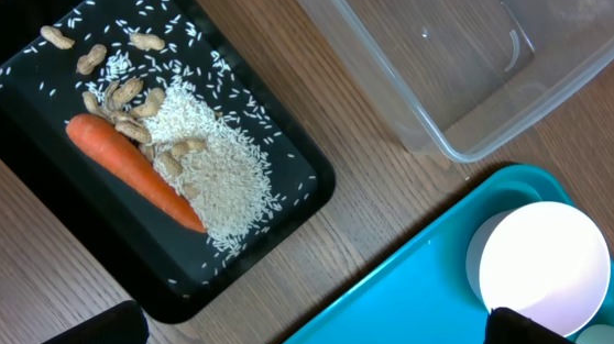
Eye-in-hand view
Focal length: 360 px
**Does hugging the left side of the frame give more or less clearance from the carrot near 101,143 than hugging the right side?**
Less.

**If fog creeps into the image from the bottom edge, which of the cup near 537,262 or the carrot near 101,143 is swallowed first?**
The cup.

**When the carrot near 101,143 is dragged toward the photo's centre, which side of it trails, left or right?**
Left.

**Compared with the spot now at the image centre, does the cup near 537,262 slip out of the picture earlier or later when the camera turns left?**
Earlier.

